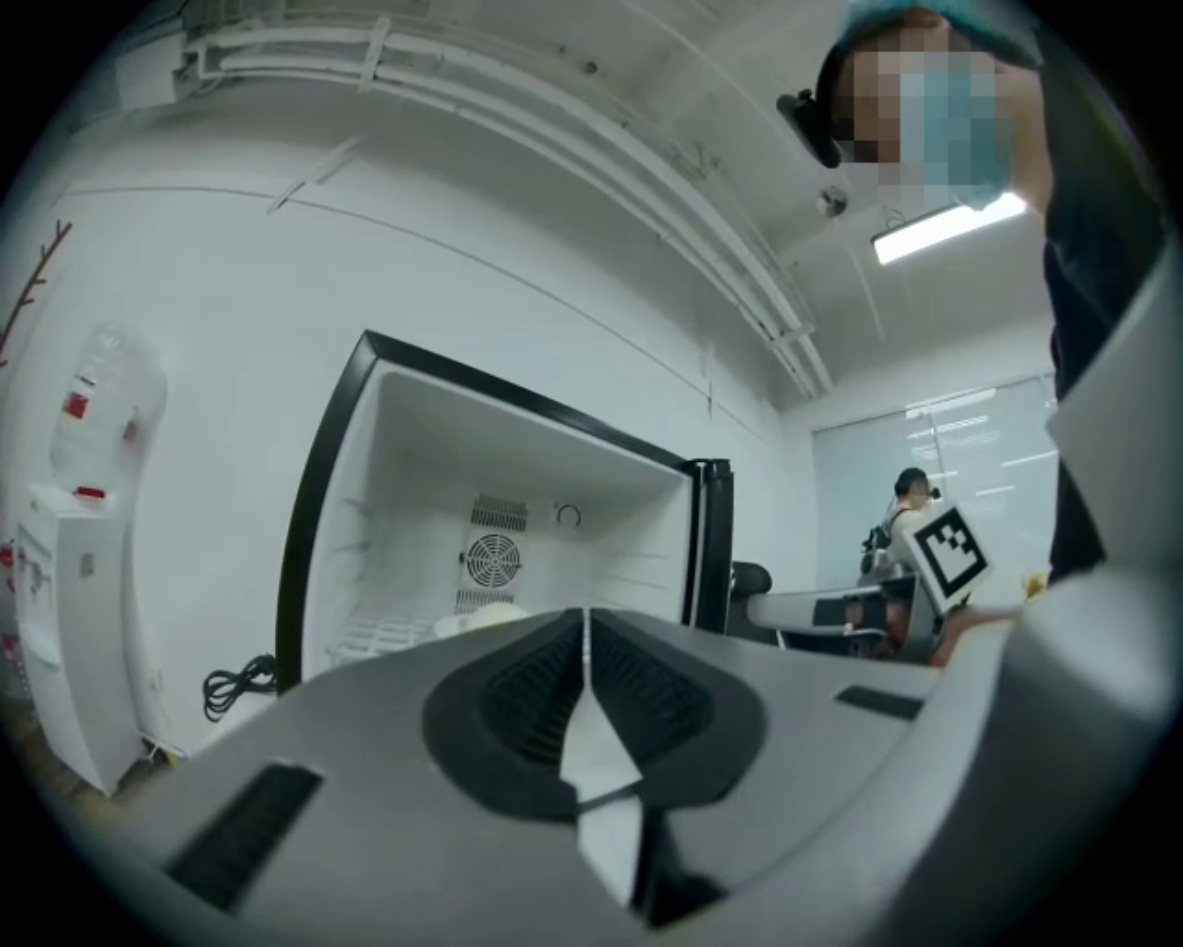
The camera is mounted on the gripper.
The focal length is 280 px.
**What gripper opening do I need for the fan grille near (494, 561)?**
Somewhere near 8.0 centimeters.

